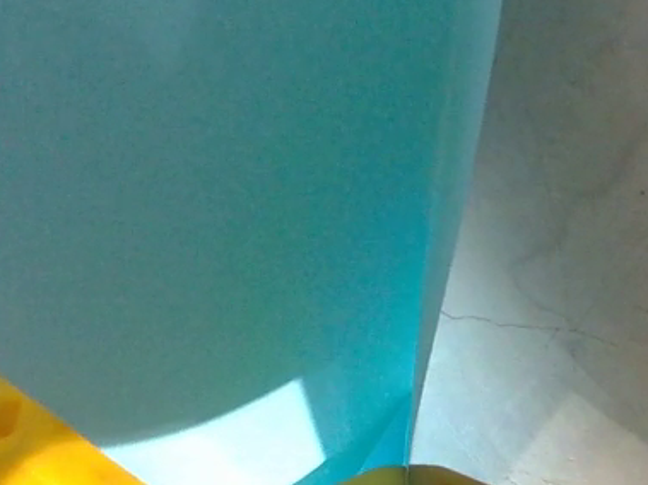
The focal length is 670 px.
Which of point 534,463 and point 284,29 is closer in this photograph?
point 284,29

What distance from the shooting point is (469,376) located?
0.112m

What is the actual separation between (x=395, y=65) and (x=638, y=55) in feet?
0.092

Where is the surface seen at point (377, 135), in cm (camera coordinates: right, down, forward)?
(0.7, -1.4, 8.6)

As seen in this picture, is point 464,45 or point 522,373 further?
point 522,373

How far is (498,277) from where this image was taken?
0.098m

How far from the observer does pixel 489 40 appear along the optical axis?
0.081 meters

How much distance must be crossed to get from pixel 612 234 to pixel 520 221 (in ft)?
0.046

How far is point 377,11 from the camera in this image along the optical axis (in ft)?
0.259

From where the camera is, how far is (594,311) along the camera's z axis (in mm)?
86

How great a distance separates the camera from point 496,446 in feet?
0.373

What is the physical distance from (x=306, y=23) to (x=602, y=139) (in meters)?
0.038

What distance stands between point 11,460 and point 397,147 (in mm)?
83

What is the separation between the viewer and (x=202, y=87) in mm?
86

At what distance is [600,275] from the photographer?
3.28 inches

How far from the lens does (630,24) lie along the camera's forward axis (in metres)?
0.068

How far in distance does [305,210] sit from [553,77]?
3.6cm

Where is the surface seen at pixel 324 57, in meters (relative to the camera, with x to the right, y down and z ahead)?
(0.000, -0.023, 0.082)

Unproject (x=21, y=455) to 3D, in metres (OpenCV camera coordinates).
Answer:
(-0.050, 0.035, 0.116)

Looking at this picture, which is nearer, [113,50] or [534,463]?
[113,50]

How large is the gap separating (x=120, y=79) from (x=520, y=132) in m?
0.051
